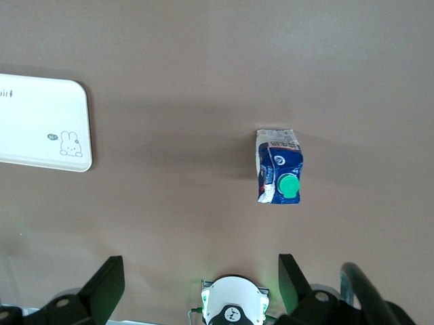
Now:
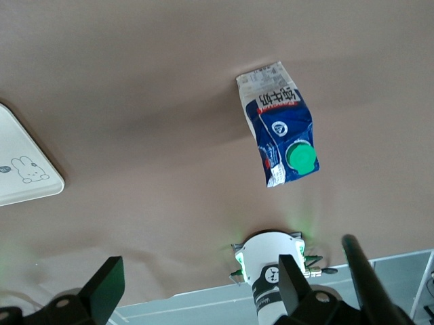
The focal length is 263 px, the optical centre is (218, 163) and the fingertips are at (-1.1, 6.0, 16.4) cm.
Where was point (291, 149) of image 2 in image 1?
[283, 176]
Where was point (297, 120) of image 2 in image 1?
[292, 159]
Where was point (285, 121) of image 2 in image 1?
[284, 157]
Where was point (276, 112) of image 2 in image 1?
[280, 150]
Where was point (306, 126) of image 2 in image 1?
[298, 164]
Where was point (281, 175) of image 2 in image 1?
[270, 193]
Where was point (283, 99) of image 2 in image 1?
[287, 146]
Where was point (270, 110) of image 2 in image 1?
[276, 148]
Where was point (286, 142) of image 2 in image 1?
[281, 169]
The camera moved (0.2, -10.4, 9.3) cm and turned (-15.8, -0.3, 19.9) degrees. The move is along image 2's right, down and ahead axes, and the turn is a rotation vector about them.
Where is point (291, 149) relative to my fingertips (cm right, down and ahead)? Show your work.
Same point in image 1: (283, 176)
Lens distortion: small
With the camera's turn undone = (283, 176) rotated by (15.8, 0.3, -19.9) degrees = (275, 79)
Disparity in y = 79 − 149 = -70 px
Pixels from centre = 79 − 163 = -84 px
Depth = (focal length × move down − pixels from centre × move ahead) ÷ disparity = (263 × (-10.4) − (-84) × 9.3) ÷ (-70) = (-2735.2 − (-781.2)) ÷ (-70) = -1954 ÷ (-70) = 27.9 cm
Right of the camera = (x − centre x) × depth ÷ focal length = (291 − 218) × 27.9 ÷ 263 = 7.7 cm
Down from the camera = (y − centre y) × depth ÷ focal length = (149 − 163) × 27.9 ÷ 263 = -1.5 cm
Offset = (right, down, depth) − fingertips = (7.7, -1.5, 27.9) − (-1.1, 6.0, 16.4) = (8.8, -7.5, 11.5) cm
Would the fingertips close on that exact spot? no
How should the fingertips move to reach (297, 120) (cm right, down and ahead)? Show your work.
Same point in image 1: (292, 159)
Lens distortion: small
With the camera's turn undone = (292, 159) rotated by (15.8, 0.3, -19.9) degrees = (279, 58)
Disparity in y = 58 − 120 = -62 px
Pixels from centre = 58 − 163 = -105 px
Depth = (focal length × move down − pixels from centre × move ahead) ÷ disparity = (263 × (-10.4) − (-105) × 9.3) ÷ (-62) = (-2735.2 − (-976.5)) ÷ (-62) = -1758.7 ÷ (-62) = 28.4 cm
Right of the camera = (x − centre x) × depth ÷ focal length = (297 − 218) × 28.4 ÷ 263 = 8.5 cm
Down from the camera = (y − centre y) × depth ÷ focal length = (120 − 163) × 28.4 ÷ 263 = -4.6 cm
Offset = (right, down, depth) − fingertips = (8.5, -4.6, 28.4) − (-1.1, 6.0, 16.4) = (9.6, -10.6, 12.0) cm
Would the fingertips close on that exact spot? no
